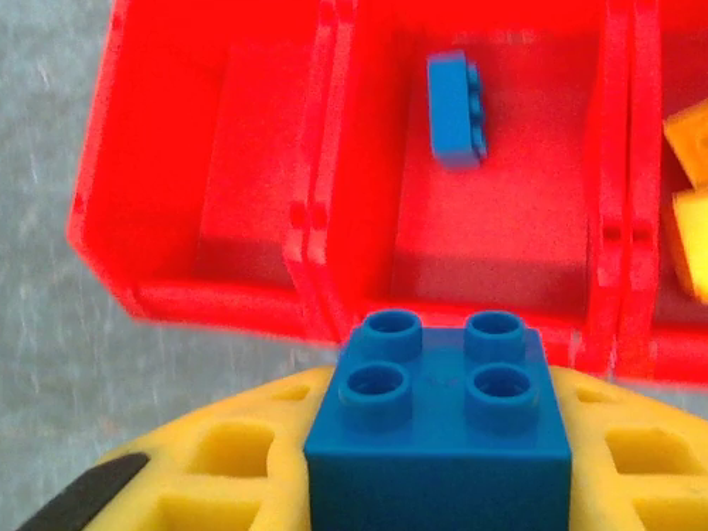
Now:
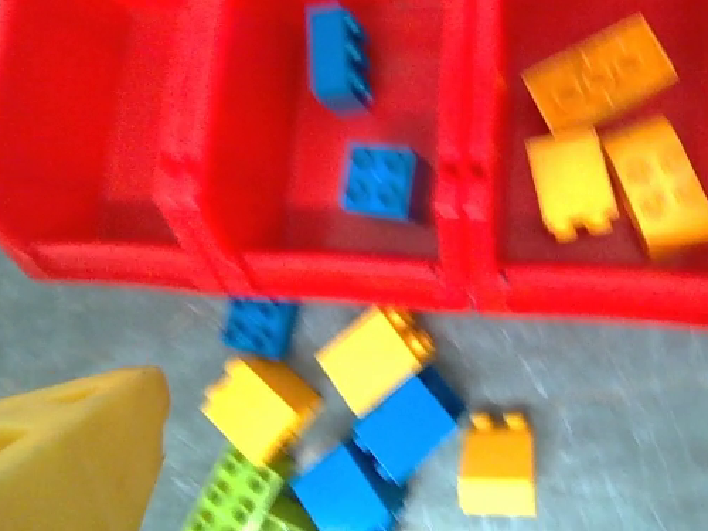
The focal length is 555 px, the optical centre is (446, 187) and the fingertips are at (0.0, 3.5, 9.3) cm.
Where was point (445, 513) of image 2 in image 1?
out of view
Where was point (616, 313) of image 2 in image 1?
out of view
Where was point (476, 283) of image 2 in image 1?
[621, 350]
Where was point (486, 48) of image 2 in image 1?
[645, 103]
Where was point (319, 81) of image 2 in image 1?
[437, 134]
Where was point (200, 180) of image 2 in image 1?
[327, 234]
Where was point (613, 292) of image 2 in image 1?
out of view
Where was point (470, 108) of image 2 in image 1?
[630, 169]
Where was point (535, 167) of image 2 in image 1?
[683, 225]
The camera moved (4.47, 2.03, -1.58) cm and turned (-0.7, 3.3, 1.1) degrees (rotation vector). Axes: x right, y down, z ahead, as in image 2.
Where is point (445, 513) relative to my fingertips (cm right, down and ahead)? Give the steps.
In image 1: out of view, so can't triangulate
Estimated depth ≈ 26.7 cm
Right of the camera = (x - centre x) × depth / focal length = (445 - 446) × 26.7 / 555 = 0.0 cm
Down from the camera = (y - centre y) × depth / focal length = (513 - 187) × 26.7 / 555 = 15.7 cm
Offset = (right, down, depth) - fingertips = (0.0, 15.7, 26.7) - (0.0, 3.5, 9.3) = (0.0, 12.2, 17.4) cm
Would the fingertips close on that exact spot? no
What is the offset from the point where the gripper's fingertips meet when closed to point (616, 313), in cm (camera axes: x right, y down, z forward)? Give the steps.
In image 1: out of view, so can't triangulate
Estimated depth ≈ 23.6 cm
Right of the camera = (x - centre x) × depth / focal length = (616 - 446) × 23.6 / 555 = 7.2 cm
Down from the camera = (y - centre y) × depth / focal length = (313 - 187) × 23.6 / 555 = 5.4 cm
Offset = (right, down, depth) - fingertips = (7.2, 5.4, 23.6) - (0.0, 3.5, 9.3) = (7.2, 1.9, 14.3) cm
Would the fingertips close on that exact spot? no
